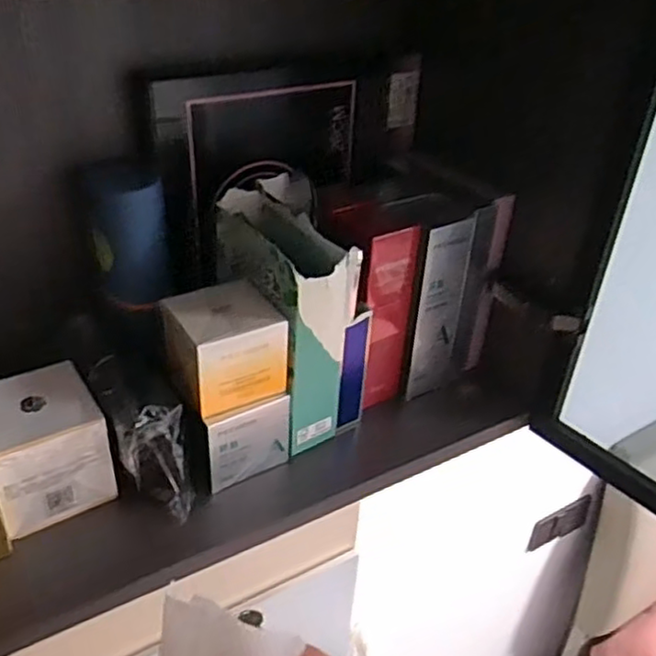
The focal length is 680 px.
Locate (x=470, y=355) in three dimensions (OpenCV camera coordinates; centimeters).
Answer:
(13.4, 2.5, 63.7)

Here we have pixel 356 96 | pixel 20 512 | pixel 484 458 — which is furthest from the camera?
pixel 484 458

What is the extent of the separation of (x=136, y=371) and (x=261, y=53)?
0.289m

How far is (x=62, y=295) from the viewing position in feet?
1.820

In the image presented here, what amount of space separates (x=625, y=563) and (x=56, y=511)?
1594 millimetres

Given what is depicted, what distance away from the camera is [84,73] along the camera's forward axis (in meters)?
0.509

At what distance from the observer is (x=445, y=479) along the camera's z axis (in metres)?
1.835

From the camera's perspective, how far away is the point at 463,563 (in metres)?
1.865

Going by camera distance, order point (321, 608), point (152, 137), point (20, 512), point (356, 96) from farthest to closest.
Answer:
point (321, 608) → point (356, 96) → point (152, 137) → point (20, 512)

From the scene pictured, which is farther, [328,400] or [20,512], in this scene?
[328,400]

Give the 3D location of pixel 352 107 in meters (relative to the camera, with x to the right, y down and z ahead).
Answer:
(0.022, -0.200, 0.613)

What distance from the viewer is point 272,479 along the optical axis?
1.798 feet

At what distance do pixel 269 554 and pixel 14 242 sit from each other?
0.706 meters

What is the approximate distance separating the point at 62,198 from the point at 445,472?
4.875 feet

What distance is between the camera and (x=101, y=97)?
1.708ft

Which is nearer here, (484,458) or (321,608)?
(321,608)

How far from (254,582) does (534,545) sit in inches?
30.68

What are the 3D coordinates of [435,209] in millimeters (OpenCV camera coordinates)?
(90, -99, 568)

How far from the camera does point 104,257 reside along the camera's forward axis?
560mm

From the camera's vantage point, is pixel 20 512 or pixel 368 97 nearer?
pixel 20 512

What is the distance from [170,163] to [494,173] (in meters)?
0.276

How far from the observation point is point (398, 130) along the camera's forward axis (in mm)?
649

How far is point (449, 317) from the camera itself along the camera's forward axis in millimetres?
594
